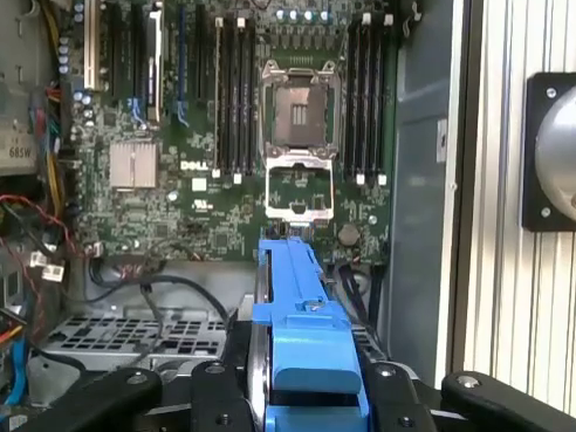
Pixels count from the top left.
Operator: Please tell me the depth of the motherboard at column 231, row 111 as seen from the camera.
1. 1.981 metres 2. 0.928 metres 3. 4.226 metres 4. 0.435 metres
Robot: 4
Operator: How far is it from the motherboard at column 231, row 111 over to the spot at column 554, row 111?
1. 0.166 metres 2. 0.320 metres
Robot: 2
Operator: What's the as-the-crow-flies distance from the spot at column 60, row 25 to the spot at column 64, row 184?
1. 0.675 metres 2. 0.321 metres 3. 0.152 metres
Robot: 3
